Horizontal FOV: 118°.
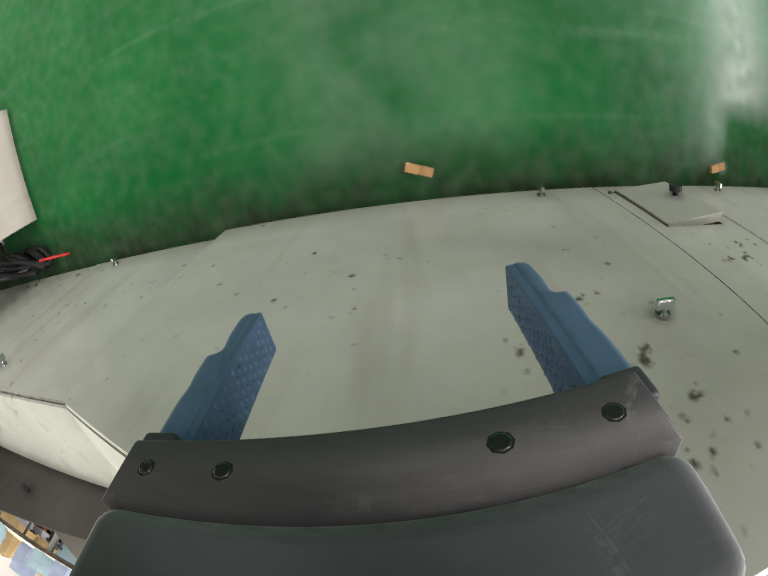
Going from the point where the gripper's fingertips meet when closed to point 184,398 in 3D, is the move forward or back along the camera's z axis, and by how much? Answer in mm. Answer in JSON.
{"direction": "back", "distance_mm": 48}

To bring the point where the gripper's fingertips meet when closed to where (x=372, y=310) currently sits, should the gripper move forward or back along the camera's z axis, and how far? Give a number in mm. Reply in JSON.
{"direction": "forward", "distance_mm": 329}

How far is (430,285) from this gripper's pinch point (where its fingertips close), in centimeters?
36.9

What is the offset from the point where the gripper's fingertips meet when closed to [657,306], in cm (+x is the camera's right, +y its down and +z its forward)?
(31.9, 1.2, 20.2)

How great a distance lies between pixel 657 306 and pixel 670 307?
0.02 meters

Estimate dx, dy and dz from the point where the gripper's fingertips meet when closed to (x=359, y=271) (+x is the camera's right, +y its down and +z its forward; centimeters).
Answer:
(-3.9, -3.5, 43.5)

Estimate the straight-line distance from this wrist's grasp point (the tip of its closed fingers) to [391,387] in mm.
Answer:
220

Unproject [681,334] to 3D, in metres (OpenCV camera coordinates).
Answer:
(0.338, 0.053, 0.329)

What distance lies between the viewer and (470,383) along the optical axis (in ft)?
1.12

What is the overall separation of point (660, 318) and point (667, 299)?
0.079ft

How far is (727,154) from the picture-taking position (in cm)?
73.7

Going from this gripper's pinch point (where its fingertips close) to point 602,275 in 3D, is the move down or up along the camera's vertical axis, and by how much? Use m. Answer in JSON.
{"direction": "up", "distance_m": 0.027}

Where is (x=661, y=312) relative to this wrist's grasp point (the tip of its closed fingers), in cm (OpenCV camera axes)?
(33.0, 2.0, 20.6)

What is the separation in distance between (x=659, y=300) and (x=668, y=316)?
26mm

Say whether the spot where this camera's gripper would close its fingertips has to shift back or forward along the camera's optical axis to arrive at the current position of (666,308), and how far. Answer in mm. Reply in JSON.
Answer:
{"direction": "forward", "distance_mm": 201}

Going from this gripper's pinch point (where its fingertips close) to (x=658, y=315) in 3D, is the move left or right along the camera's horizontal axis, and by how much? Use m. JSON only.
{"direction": "right", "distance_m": 0.324}

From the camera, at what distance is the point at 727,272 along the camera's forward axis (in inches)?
16.02

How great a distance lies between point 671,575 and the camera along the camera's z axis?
0.084ft

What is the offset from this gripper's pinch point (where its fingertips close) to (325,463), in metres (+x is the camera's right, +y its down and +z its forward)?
(-0.010, 0.021, -0.094)

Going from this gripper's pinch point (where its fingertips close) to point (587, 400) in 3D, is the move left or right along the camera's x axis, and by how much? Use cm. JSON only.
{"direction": "right", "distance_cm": 3.6}
